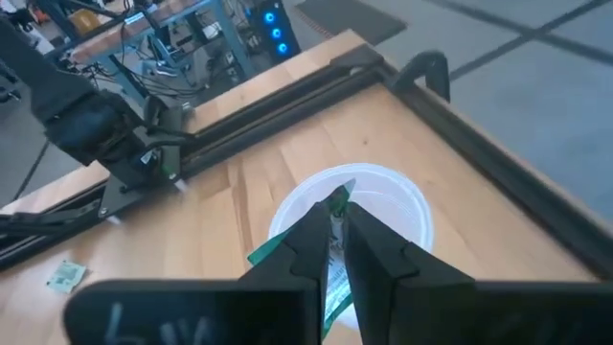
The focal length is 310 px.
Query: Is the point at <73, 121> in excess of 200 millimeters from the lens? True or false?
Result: true
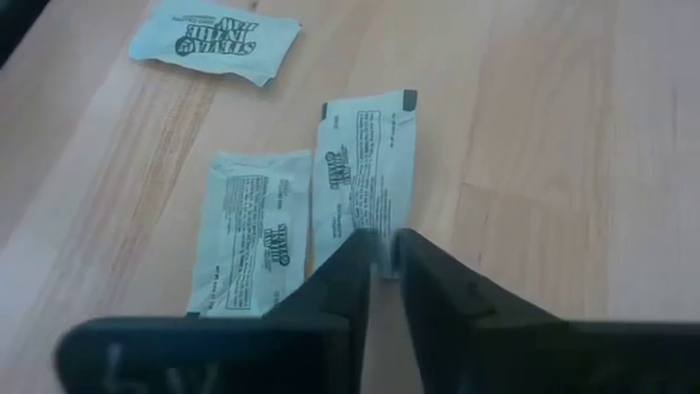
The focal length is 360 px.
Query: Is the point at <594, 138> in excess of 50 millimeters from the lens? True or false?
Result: true
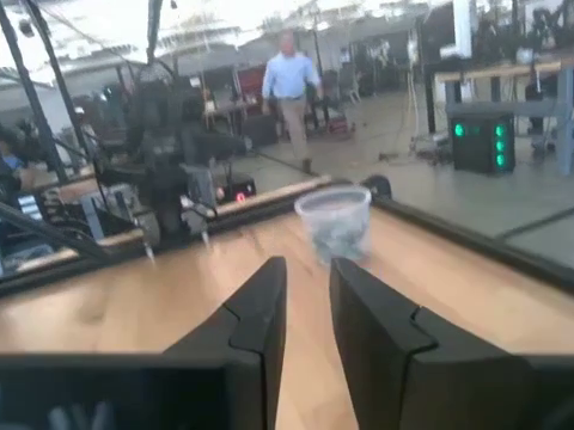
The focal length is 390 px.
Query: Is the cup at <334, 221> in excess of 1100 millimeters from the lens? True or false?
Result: false
